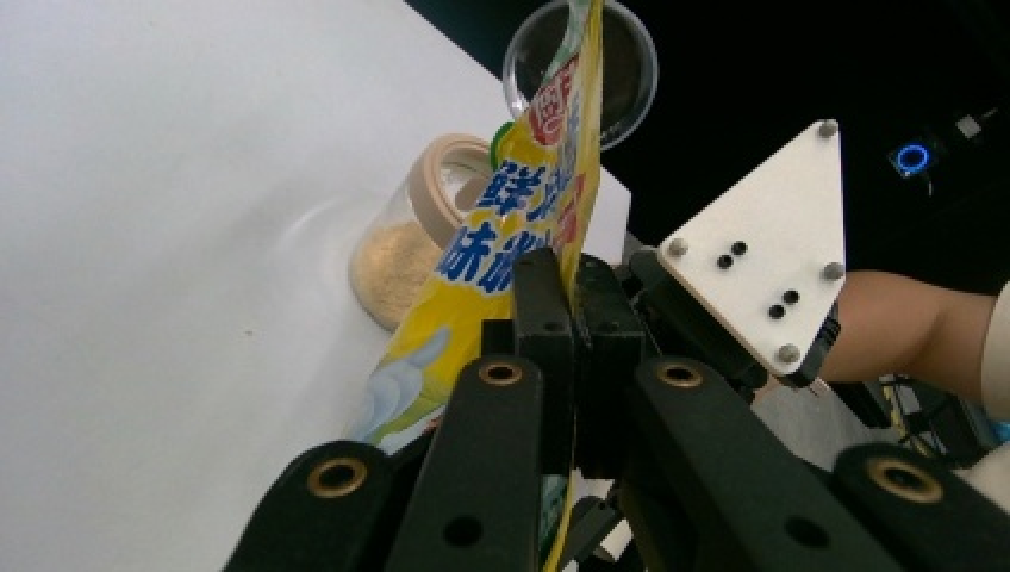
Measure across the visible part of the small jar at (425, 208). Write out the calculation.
Real size ≈ 11.2 cm
Opposite edges: (364, 306), (471, 137)
Size in pixels = sqrt((471 - 364)^2 + (306 - 137)^2) = 200 px
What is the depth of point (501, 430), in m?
0.06
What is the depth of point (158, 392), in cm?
21.8
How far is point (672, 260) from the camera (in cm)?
16.0
